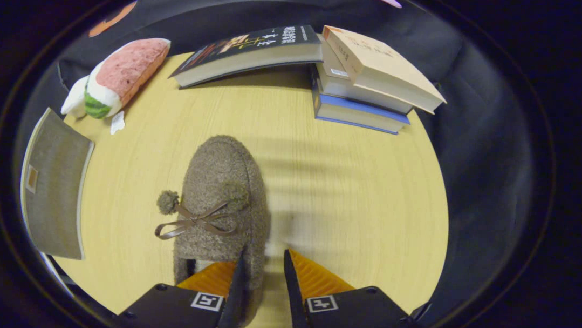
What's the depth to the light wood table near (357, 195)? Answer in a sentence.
The light wood table near (357, 195) is at a depth of 8 inches.
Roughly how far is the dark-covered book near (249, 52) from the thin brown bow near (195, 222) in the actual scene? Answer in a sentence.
The distance from the dark-covered book near (249, 52) to the thin brown bow near (195, 222) is 10 inches.
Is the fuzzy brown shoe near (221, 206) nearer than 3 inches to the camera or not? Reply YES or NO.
NO
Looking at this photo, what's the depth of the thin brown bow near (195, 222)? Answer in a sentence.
The estimated depth of the thin brown bow near (195, 222) from the camera is 5 inches.
